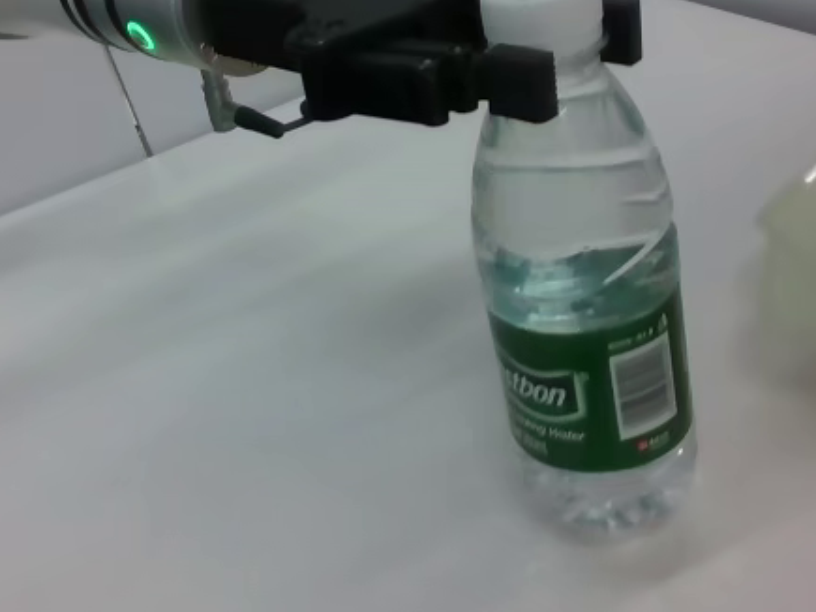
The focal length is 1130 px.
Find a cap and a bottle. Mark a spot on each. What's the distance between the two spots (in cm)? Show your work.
Cap: at (537, 6), depth ≈ 31.1 cm
Bottle: at (574, 233), depth ≈ 33.9 cm
Gap across the image ≈ 6.4 cm
Depth gap = 33.9 - 31.1 = 2.8 cm
Straight-line distance = sqrt(gap across the image^2 + depth gap^2) = sqrt(6.4^2 + 2.8^2) = 7.0 cm
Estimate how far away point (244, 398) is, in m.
0.546
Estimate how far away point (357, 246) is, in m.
0.654
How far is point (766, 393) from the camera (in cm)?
44.9
